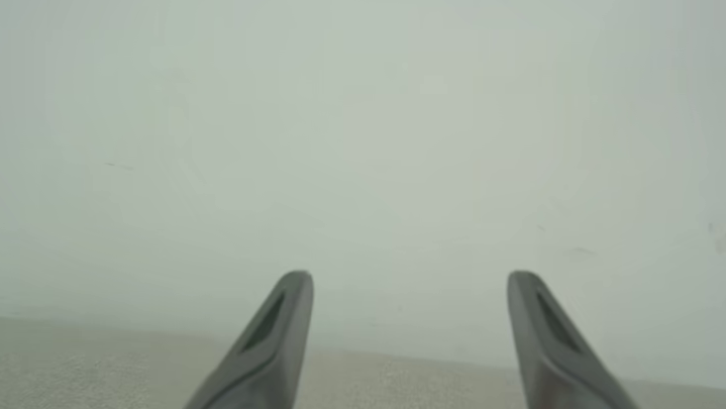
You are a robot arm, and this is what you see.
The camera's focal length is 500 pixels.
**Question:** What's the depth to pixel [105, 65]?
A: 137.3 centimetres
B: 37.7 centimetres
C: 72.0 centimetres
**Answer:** C

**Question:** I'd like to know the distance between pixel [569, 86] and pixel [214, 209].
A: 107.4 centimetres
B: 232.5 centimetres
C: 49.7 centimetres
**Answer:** C

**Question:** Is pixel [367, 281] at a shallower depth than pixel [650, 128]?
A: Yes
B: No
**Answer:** B

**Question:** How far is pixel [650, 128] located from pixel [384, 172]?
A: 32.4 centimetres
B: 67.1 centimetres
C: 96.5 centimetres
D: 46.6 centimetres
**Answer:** A

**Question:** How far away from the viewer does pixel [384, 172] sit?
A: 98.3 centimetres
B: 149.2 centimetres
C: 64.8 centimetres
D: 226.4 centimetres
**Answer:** C

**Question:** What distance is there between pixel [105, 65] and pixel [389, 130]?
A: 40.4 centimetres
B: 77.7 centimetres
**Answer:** A

